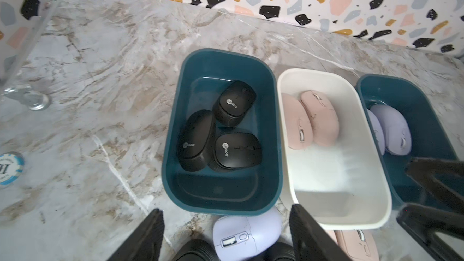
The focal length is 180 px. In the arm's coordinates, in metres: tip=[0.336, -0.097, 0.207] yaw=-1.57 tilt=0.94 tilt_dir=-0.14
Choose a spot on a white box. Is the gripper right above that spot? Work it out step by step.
White box: pixel (377, 183)
Spot straight below the gripper: (204, 212)
Error right in the picture ≈ 0.271 m
Error up in the picture ≈ 0.034 m
Picture right, in the arm's axes = (cos(yaw), sin(yaw)) = (cos(-1.57), sin(-1.57)) = (0.001, -1.000)
Picture up, in the arm's axes = (-sin(yaw), cos(yaw)) = (1.000, 0.001)
Move = error right * picture right + error up * picture up = 0.271 * (0.001, -1.000) + 0.034 * (1.000, 0.001) = (0.034, -0.271) m
Goal = tip + move = (0.336, -0.097) + (0.034, -0.271) = (0.370, -0.368) m
Length of the move = sqrt(0.034^2 + (-0.271)^2) = 0.273 m
Lined up (within 0.02 m)? 0.273 >= 0.02, so no
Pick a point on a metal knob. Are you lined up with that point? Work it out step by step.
Metal knob: pixel (37, 99)
Spot straight below the gripper: (204, 212)
Error right in the picture ≈ -0.264 m
Error up in the picture ≈ 0.150 m
Picture right, in the arm's axes = (cos(yaw), sin(yaw)) = (cos(-1.57), sin(-1.57)) = (0.001, -1.000)
Picture up, in the arm's axes = (-sin(yaw), cos(yaw)) = (1.000, 0.001)
Move = error right * picture right + error up * picture up = -0.264 * (0.001, -1.000) + 0.150 * (1.000, 0.001) = (0.150, 0.264) m
Goal = tip + move = (0.336, -0.097) + (0.150, 0.264) = (0.486, 0.167) m
Length of the move = sqrt(0.150^2 + 0.264^2) = 0.304 m
Lined up (within 0.02 m)? 0.304 >= 0.02, so no
